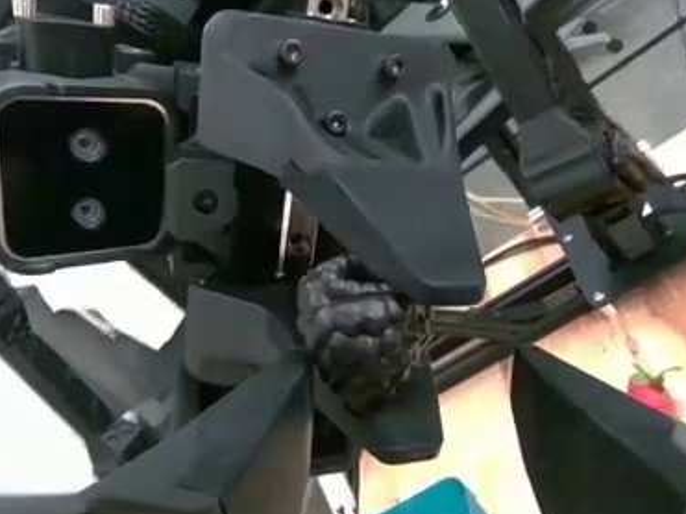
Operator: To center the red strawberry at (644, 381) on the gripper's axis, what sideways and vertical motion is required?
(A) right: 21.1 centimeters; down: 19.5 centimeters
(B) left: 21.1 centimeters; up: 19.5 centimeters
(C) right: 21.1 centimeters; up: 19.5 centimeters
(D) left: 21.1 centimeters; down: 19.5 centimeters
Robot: (A) right: 21.1 centimeters; down: 19.5 centimeters
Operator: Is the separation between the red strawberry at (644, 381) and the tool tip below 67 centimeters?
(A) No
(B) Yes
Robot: (B) Yes
